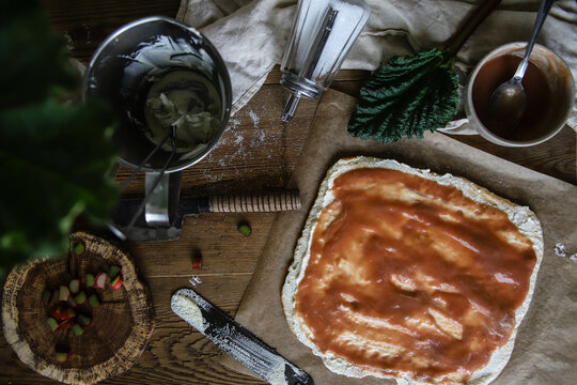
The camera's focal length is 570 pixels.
How far does the brown sauce in bowl at [533, 98] sit from the green plant leaf at [406, 97] (cm)? Round it. Answer in JSON. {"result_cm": 15}
Looking at this picture, how long is the green plant leaf at [406, 97] (cm)? Round it. Answer in JSON. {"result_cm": 14}
How wide does the hand have to open to take the green plant leaf at [406, 97] (cm)? Round it. Answer in JSON. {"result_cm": 9}
What's the actual width across the brown sauce in bowl (cm)? Round it. Answer in JSON. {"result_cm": 11}
